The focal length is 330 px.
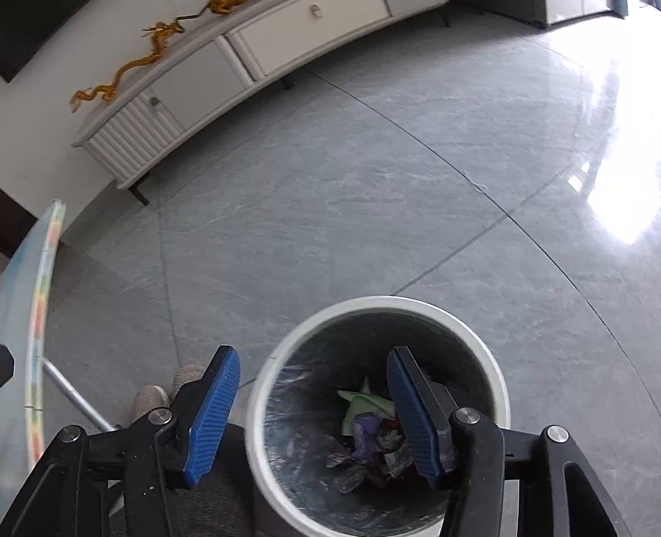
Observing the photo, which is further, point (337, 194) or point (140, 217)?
point (140, 217)

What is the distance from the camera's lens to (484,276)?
57.0cm

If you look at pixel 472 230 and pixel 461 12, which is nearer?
pixel 472 230

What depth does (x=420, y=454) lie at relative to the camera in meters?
0.075

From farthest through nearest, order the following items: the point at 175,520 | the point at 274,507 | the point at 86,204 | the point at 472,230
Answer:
the point at 86,204 > the point at 472,230 > the point at 274,507 > the point at 175,520

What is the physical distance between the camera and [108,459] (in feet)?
0.190

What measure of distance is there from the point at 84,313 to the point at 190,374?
0.740 meters

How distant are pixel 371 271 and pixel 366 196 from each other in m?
0.204

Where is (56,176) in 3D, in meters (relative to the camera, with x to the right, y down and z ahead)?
(-1.268, -0.439, 1.060)

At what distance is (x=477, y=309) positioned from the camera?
1.787 ft

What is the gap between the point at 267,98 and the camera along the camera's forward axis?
1.190 meters

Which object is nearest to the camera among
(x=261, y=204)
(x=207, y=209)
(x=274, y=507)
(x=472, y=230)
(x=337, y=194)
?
(x=274, y=507)

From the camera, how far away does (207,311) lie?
2.450 feet

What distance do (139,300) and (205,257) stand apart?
26.9 centimetres

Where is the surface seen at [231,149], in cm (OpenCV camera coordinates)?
(-35.3, -43.2, 107.8)

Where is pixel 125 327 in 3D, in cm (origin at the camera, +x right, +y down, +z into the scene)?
(-61.9, 17.8, 83.2)

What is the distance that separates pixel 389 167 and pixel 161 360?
756 millimetres

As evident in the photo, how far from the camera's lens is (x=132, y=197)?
1217mm

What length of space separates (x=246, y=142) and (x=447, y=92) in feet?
2.309

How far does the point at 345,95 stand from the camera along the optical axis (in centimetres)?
101.1

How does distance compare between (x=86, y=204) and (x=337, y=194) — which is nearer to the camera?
(x=337, y=194)

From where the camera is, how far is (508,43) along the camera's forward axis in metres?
0.909

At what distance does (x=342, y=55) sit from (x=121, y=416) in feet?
5.063
